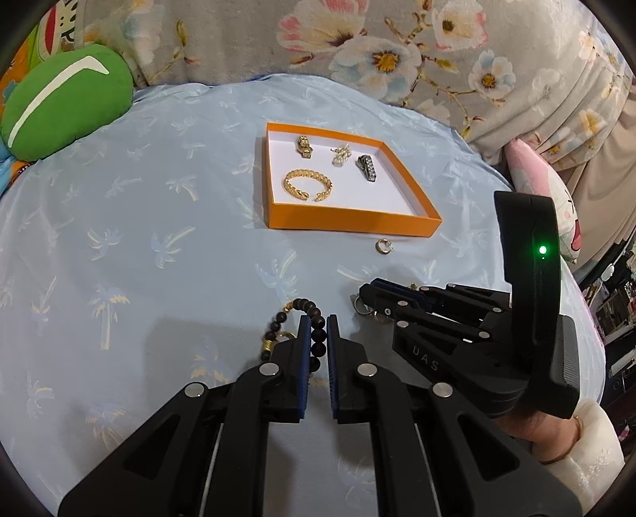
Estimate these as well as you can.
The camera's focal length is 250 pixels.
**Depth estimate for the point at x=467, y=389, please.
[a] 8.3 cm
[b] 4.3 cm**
a

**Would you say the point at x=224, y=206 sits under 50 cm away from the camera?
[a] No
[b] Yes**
b

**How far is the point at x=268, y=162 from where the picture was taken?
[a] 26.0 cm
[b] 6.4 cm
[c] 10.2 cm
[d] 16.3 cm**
a

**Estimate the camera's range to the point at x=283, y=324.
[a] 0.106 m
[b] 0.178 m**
b

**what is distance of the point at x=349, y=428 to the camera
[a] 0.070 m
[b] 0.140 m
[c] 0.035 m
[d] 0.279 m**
b

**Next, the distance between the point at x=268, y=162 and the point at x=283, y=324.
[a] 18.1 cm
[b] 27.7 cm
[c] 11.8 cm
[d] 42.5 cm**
a

